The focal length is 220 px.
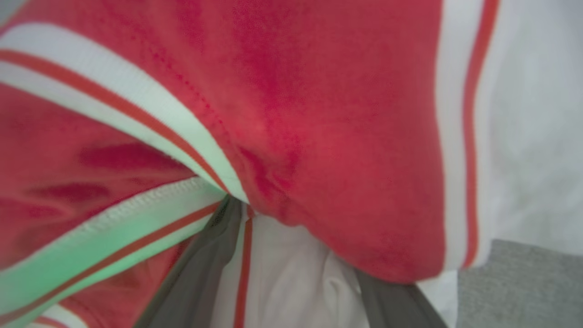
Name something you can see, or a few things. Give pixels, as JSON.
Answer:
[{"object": "garment", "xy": [319, 114]}]

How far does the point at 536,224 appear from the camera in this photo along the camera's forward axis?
0.09 m
